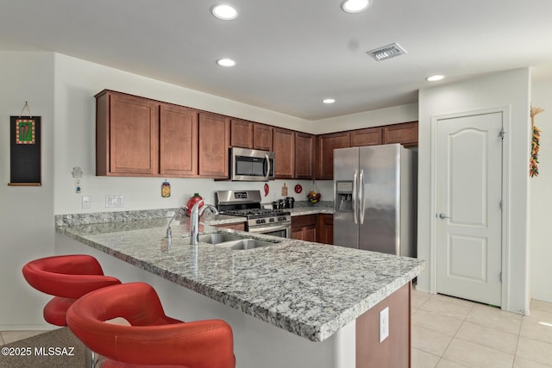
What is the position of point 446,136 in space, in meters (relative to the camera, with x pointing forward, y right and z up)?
(3.49, 1.95, 0.54)

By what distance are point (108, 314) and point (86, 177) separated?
2.26 m

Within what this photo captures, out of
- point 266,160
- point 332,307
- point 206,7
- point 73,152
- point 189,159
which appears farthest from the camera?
point 266,160

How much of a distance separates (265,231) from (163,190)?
1.29 metres

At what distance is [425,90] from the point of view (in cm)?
363

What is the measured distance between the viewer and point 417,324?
2.79 meters

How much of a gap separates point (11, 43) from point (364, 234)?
13.1 ft

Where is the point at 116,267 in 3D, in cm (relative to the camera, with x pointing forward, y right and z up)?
(222, -116, -61)

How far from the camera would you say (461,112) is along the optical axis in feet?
11.1

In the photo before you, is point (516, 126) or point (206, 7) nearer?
point (206, 7)

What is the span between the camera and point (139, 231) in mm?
2383

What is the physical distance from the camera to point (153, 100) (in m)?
3.09

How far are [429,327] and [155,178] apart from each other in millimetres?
3120

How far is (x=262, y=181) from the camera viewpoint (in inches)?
170

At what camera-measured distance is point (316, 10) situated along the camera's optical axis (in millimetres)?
2018

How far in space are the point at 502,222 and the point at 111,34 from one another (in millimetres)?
4001

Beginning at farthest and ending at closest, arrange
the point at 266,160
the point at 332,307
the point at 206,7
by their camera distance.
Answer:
the point at 266,160 → the point at 206,7 → the point at 332,307

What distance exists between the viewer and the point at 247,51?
8.67 ft

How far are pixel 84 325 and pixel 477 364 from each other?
8.31ft

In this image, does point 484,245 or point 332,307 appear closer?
point 332,307

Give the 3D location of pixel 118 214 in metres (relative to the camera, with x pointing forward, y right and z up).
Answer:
(3.11, -1.60, -0.31)

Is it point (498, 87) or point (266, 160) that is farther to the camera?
point (266, 160)

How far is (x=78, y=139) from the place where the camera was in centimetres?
290
